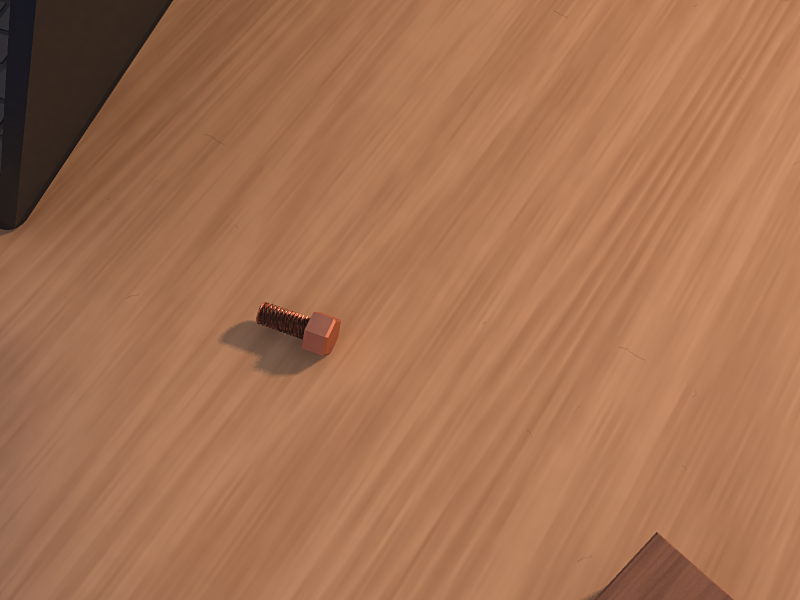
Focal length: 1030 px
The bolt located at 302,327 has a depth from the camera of 417 millimetres.
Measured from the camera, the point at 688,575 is 325 millimetres away.
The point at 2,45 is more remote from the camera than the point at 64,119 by 66 millimetres.
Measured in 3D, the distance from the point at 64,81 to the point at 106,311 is 98 millimetres.
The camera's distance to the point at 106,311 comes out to 435 millimetres.
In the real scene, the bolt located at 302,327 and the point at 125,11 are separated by 153 millimetres, point to point.
